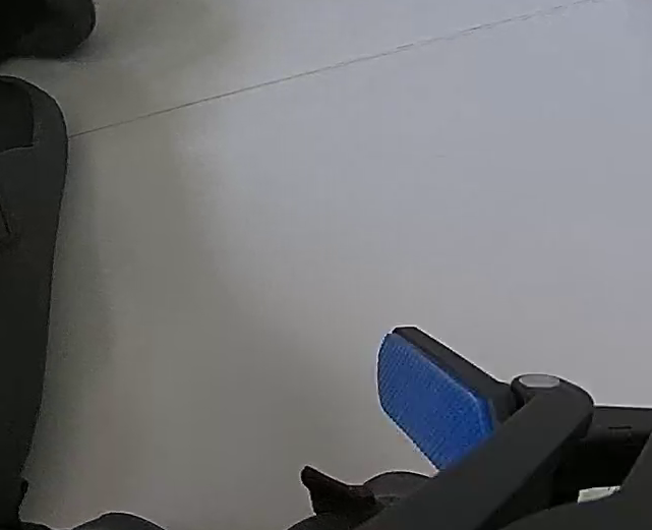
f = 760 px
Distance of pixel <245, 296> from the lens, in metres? Close to 0.339 metres.
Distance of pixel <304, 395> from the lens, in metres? Close to 0.308 metres.
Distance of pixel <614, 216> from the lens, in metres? Close to 0.321 metres.
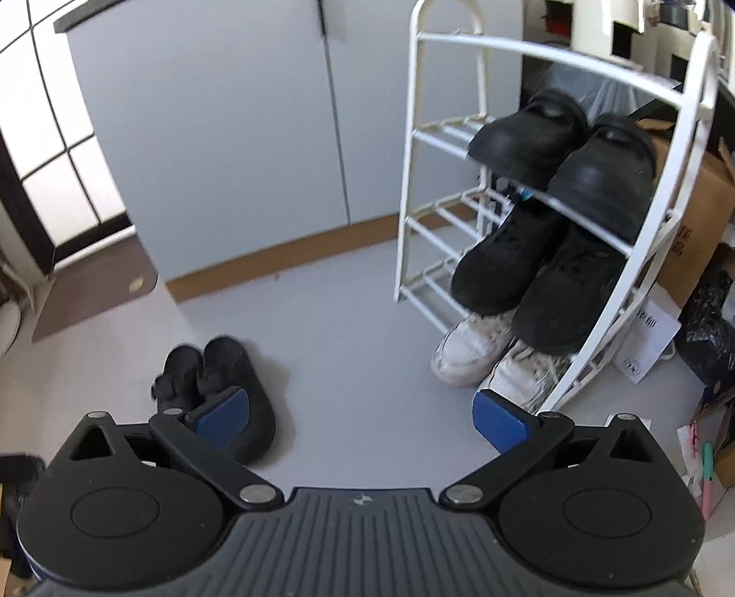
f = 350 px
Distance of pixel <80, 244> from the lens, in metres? Close to 1.035 metres.
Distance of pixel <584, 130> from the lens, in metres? Close to 0.345 metres.
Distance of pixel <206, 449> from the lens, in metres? Close to 0.066 metres.
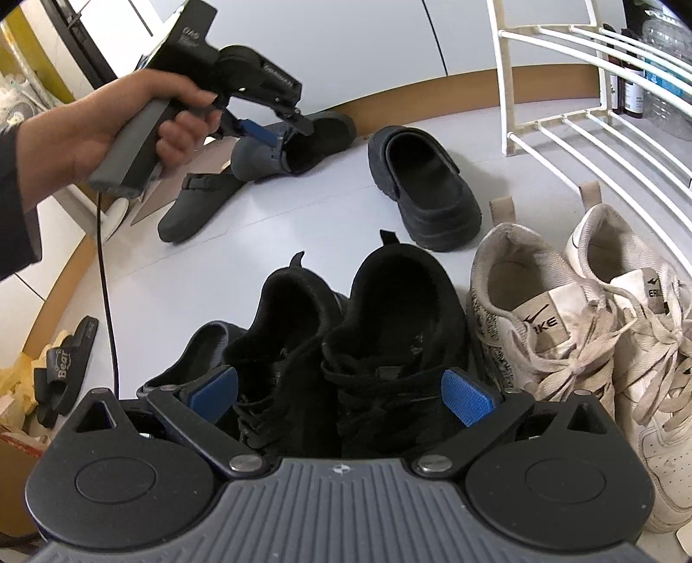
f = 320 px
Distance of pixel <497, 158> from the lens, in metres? Close to 0.443 metres.
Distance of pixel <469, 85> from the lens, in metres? Close to 0.522 metres.
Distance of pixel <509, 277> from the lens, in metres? Close to 0.254 metres.
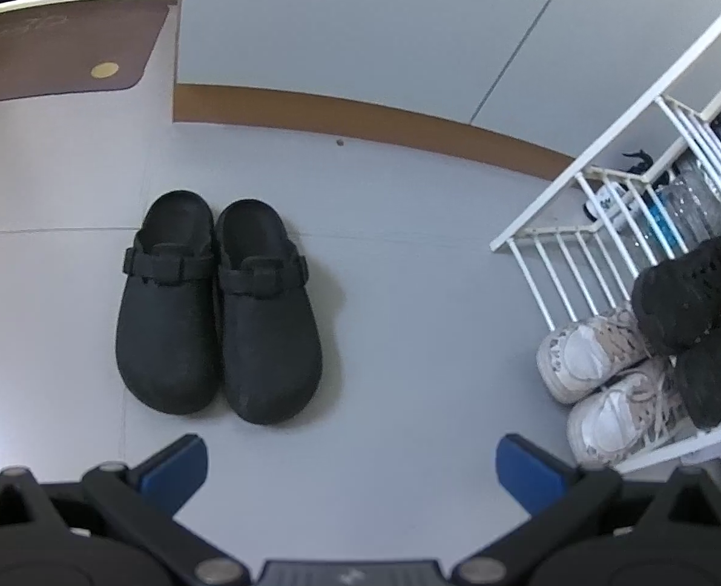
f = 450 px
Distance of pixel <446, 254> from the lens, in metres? Close to 0.690 metres.
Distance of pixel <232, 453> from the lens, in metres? Close to 0.450 metres.
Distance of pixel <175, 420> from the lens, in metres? Close to 0.447 metres.
